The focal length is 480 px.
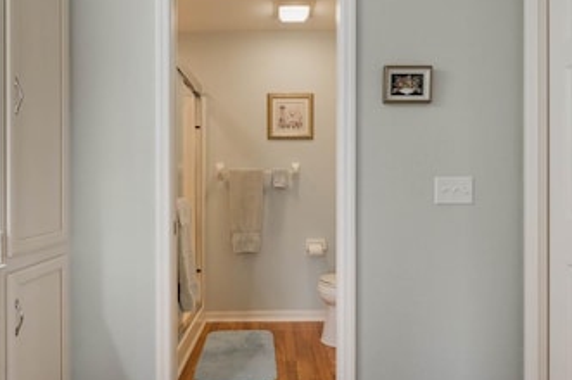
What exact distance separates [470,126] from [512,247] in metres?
0.56

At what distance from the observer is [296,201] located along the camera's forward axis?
3898 millimetres

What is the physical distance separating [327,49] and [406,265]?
233 cm

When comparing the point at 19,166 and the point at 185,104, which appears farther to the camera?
the point at 185,104

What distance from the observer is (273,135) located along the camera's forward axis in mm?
3880

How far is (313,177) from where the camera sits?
12.8ft

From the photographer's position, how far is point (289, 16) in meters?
3.41

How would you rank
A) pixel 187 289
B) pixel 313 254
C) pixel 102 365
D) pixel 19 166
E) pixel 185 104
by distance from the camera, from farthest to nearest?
pixel 313 254 → pixel 185 104 → pixel 187 289 → pixel 102 365 → pixel 19 166

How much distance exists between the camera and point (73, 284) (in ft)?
6.80

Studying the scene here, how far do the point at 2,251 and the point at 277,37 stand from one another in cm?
288

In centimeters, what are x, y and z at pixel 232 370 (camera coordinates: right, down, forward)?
(-32, 106, 280)

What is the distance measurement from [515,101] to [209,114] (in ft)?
7.84

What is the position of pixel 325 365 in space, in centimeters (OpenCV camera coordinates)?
(24, 107, 291)

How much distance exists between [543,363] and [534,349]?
66mm

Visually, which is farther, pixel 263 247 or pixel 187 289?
pixel 263 247

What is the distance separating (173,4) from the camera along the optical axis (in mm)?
2115

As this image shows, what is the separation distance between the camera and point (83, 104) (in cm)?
207

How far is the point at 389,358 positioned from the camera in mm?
2135

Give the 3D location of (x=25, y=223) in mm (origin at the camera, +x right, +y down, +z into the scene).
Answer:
(-936, 121, 1692)

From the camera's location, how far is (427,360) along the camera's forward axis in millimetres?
2137

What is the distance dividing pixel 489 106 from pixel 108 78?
1683 mm

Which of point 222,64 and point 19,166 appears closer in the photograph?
point 19,166

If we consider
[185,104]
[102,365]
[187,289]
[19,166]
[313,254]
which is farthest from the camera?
[313,254]
